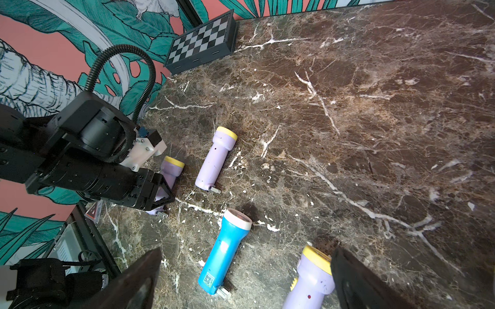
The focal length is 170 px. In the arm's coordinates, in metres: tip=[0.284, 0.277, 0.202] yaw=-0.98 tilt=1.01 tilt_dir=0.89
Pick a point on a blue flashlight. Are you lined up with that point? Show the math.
Blue flashlight: at (222, 256)
Where the gripper would land, going straight down: (298, 257)
Error right in the picture ~ -0.112 m
Error up in the picture ~ -0.001 m
Picture right, in the arm's axes = (cos(yaw), sin(yaw)) = (cos(-0.98), sin(-0.98)) = (0.557, -0.830)
Picture up, in the arm's axes = (-sin(yaw), cos(yaw)) = (0.830, 0.557)
Move = error right * picture right + error up * picture up = -0.112 * (0.557, -0.830) + (-0.001) * (0.830, 0.557) = (-0.063, 0.092) m
New position = tip + move = (0.284, 0.277) + (-0.063, 0.092) = (0.221, 0.369) m
Distance to move = sqrt((-0.063)**2 + 0.092**2) = 0.112 m
Lined up (within 0.02 m)? 0.112 >= 0.02, so no
